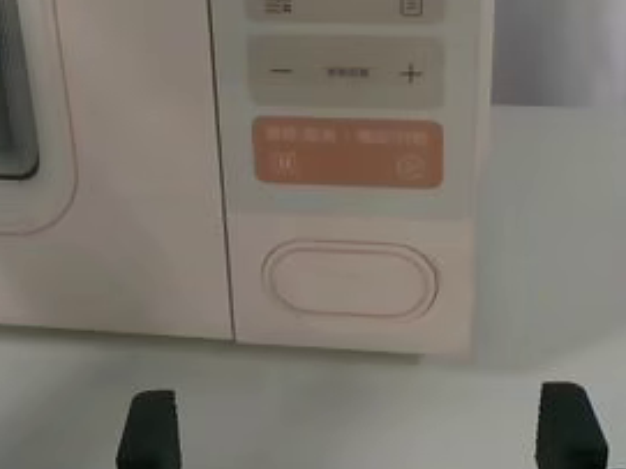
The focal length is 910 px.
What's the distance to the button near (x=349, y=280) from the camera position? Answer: Its depth is about 29.9 cm.
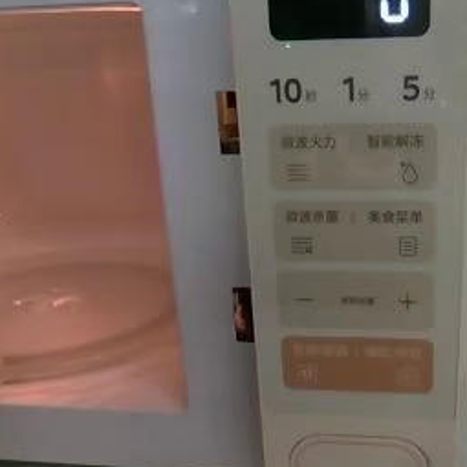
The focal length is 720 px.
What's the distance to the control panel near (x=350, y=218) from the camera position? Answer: Its depth is about 25.8 cm.
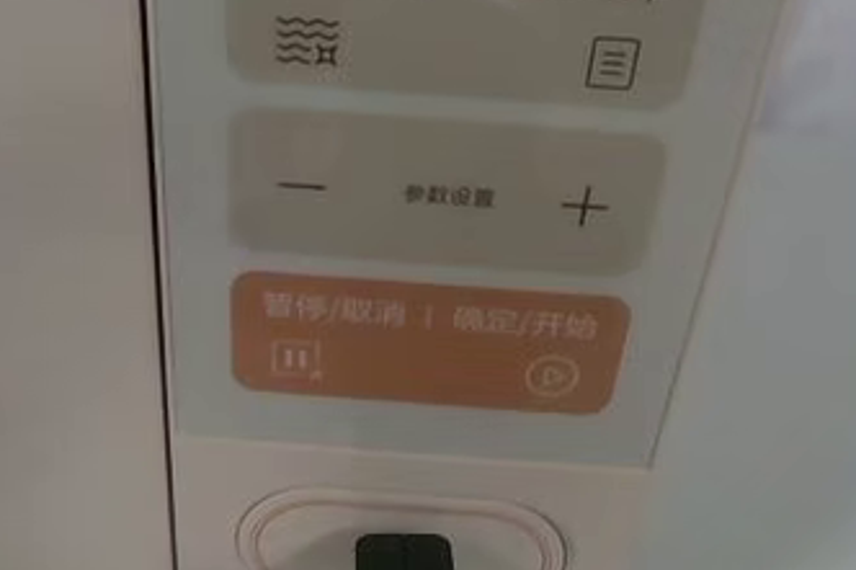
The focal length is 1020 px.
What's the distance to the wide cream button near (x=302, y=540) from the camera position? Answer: Its depth is about 17.8 cm.
